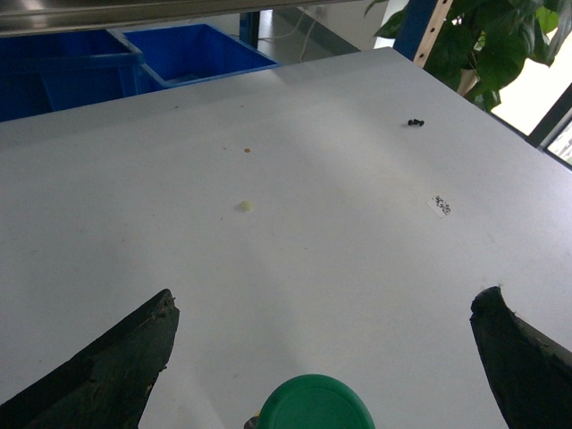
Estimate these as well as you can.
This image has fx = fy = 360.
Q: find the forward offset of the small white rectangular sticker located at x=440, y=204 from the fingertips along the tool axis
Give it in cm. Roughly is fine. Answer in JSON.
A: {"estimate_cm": 25}
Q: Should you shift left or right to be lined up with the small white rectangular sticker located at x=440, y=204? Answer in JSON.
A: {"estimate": "right"}
